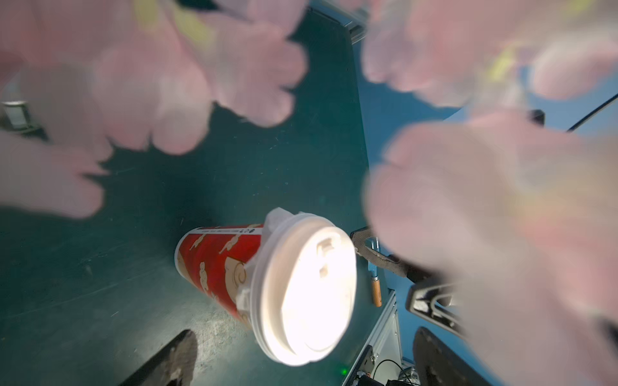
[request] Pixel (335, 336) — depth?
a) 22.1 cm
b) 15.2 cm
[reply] b) 15.2 cm
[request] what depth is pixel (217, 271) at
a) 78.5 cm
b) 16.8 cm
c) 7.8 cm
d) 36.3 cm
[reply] b) 16.8 cm
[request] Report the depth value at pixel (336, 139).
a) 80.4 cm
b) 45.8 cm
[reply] b) 45.8 cm
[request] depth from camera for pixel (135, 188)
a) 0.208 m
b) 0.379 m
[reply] a) 0.208 m
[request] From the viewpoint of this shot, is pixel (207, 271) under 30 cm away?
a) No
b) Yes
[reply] b) Yes
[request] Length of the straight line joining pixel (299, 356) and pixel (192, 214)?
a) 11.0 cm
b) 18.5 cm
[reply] b) 18.5 cm
